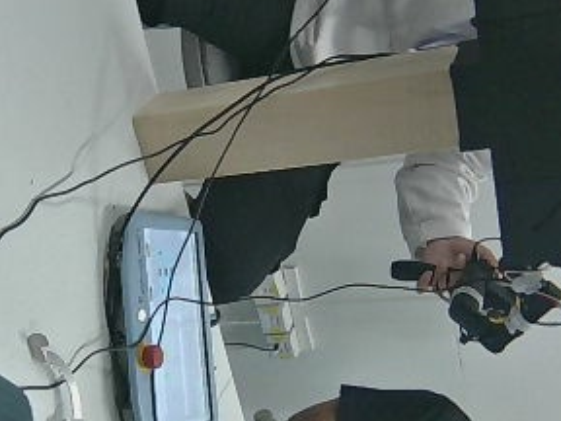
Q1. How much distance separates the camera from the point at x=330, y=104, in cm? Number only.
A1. 108.1

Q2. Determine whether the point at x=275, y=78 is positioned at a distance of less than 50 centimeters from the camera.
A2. No

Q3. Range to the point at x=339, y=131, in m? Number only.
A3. 1.093

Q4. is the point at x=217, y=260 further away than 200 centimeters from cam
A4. No

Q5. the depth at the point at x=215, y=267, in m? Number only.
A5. 1.332

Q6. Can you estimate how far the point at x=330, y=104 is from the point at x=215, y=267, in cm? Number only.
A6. 36.0

